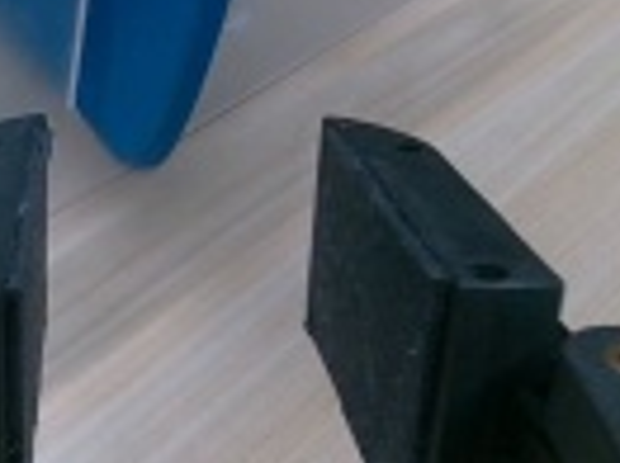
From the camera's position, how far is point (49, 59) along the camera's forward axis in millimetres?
170

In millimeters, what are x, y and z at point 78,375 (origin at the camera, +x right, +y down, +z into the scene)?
(-43, 27, 187)

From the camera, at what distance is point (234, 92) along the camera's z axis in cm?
23.5

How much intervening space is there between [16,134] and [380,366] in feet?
0.15

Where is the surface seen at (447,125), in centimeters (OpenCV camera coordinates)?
(3.0, -2.5, 24.8)

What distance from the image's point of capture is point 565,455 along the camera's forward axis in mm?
78

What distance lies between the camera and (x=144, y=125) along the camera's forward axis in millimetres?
168

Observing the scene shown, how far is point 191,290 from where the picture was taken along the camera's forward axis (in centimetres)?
20.5

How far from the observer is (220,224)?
0.22 metres

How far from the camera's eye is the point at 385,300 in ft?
0.30

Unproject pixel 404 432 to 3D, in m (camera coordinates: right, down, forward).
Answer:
(0.007, 0.017, 0.089)

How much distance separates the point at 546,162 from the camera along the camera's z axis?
0.25 m

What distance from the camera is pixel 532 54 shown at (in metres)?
0.27

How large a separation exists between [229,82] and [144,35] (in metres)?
0.07

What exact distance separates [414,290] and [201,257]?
129 millimetres

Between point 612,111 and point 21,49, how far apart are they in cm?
15.4
